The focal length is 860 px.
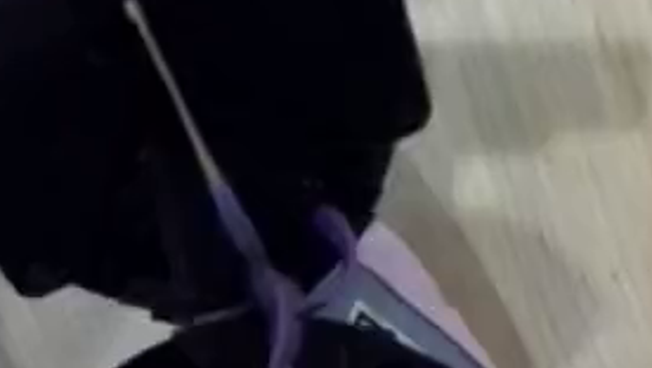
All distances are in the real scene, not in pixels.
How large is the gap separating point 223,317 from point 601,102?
7.87 inches

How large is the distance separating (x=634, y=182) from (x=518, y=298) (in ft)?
0.196

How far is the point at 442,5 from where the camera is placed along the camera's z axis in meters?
0.318

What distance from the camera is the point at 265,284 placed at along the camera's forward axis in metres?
0.197

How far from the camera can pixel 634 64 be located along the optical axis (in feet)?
1.060

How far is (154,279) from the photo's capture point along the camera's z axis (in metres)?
0.185

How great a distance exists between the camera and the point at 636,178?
328 mm

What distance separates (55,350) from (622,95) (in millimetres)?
233

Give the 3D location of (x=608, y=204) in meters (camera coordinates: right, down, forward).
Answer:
(0.105, 0.008, 0.328)

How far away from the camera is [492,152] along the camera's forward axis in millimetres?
325

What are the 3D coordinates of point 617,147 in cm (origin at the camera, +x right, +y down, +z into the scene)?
(10.7, -1.3, 32.6)

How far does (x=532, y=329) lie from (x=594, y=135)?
0.249ft

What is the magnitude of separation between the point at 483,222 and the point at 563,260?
1.34 inches

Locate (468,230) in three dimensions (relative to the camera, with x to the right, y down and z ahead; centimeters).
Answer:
(5.3, 1.8, 32.8)

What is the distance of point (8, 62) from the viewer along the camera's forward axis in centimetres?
13.3

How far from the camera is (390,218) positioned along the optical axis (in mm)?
326

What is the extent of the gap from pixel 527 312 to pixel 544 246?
26 millimetres

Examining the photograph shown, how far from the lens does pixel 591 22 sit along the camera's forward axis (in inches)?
12.63
